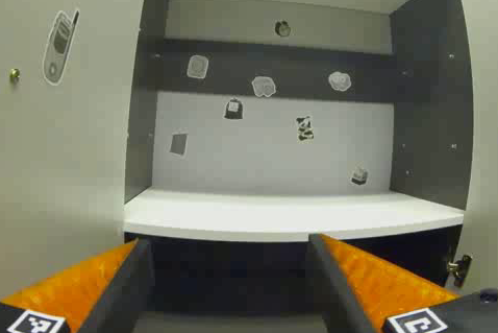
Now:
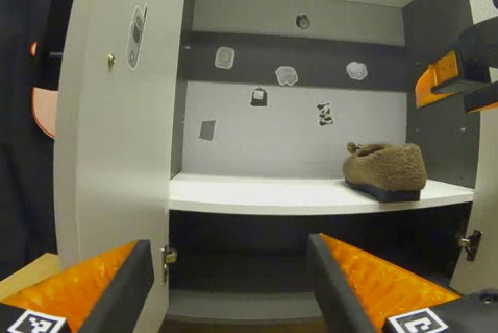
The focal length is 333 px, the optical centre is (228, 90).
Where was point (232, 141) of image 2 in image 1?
[205, 156]
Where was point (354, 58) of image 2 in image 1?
[337, 68]
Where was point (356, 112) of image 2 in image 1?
[339, 125]
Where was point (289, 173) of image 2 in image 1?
[265, 190]
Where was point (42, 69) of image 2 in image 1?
hidden
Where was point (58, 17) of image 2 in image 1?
hidden
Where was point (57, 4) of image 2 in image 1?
hidden
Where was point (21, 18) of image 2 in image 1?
out of view
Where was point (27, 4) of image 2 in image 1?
hidden
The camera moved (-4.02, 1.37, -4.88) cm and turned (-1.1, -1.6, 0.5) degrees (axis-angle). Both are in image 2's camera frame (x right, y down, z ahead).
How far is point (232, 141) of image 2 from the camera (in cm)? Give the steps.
Match in image 1: (205, 156)
Lens distortion: too large to triangulate
Depth ≈ 80.6 cm
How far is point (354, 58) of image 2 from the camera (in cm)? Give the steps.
Match in image 1: (337, 68)
Lens distortion: too large to triangulate
Depth ≈ 81.6 cm
